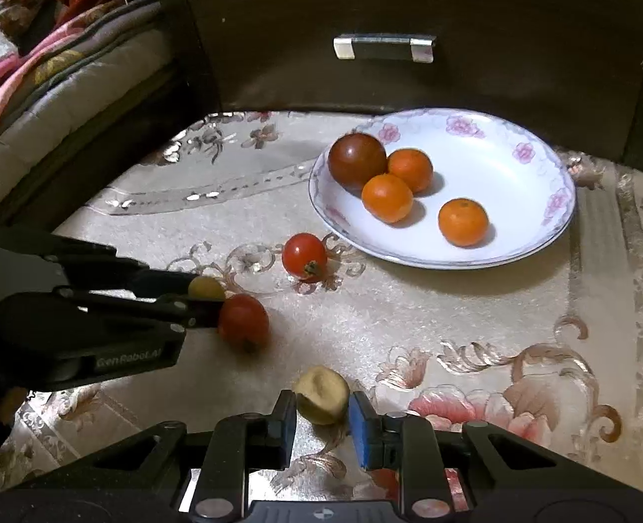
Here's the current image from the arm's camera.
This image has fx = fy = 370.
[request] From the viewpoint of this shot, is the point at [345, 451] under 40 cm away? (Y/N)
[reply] Y
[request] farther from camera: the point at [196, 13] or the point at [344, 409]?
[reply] The point at [196, 13]
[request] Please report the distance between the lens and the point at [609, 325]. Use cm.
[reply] Approximately 16.3 cm
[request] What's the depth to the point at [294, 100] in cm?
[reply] Approximately 38.0 cm
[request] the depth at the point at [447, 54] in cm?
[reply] Approximately 26.9 cm
